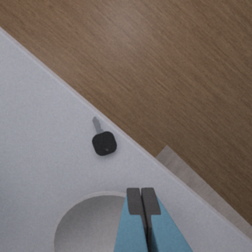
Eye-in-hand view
<question>Tell me how far into the scene the key at (103, 140) sits, measured from the camera. (Unit: metres) Tell me briefly.</question>
<answer>The key at (103, 140) sits about 0.181 metres away.</answer>
<question>I want the one farther from the camera, the surface at (136, 87) or the surface at (10, 127). Tell me briefly.</question>
<answer>The more distant is the surface at (136, 87).</answer>
<question>Please identify which of the surface at (173, 156) and the surface at (93, 124) is nearest the camera. Tell me briefly.</question>
<answer>That's the surface at (93, 124).</answer>
